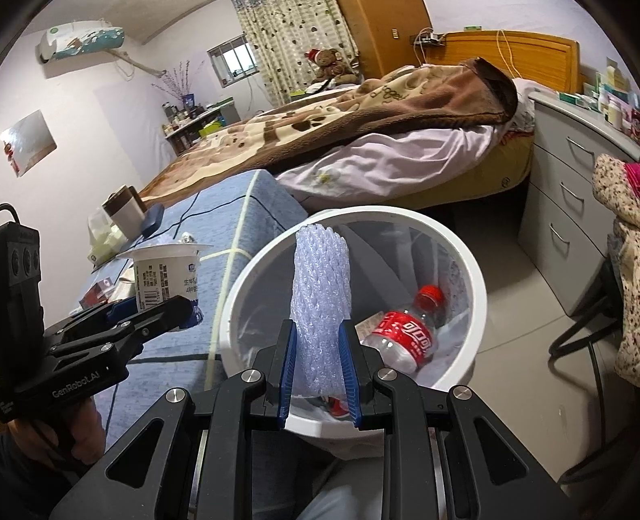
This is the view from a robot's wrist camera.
The plastic bottle located at [405, 334] appears at a camera distance of twenty-one centimetres.
The trash bin located at [476, 281] and pixel [435, 99] differ in depth, and the closer of them is the trash bin located at [476, 281].
Pixel [463, 80] sits fifty-six centimetres from the camera.
Pixel [268, 92] sits two hundred twenty-five centimetres from the camera.
Of the pair pixel [445, 155] and pixel [108, 348], the one farther out is pixel [445, 155].
Of pixel [159, 276] and pixel [302, 190], the shallower in depth is pixel [159, 276].
